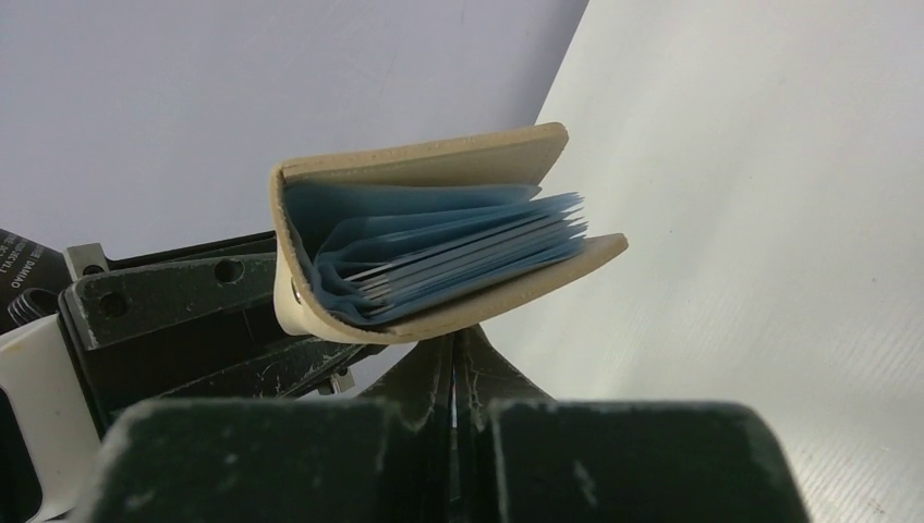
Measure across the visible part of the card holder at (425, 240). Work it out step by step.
Real span ≈ 3.7 cm
Edges: (432, 142), (458, 329)
Span in the image = √((458 − 432)² + (329 − 142)²) = 189 px
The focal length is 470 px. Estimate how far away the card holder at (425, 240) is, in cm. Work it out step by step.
Distance from the camera = focal length × real span ÷ span in the image = 470 × 3.7 ÷ 189 = 9.2 cm
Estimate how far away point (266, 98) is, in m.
0.538
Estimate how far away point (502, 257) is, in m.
0.101
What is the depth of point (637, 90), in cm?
51.1
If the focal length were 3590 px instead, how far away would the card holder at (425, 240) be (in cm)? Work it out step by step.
Distance from the camera = focal length × real span ÷ span in the image = 3590 × 3.7 ÷ 189 = 70.3 cm
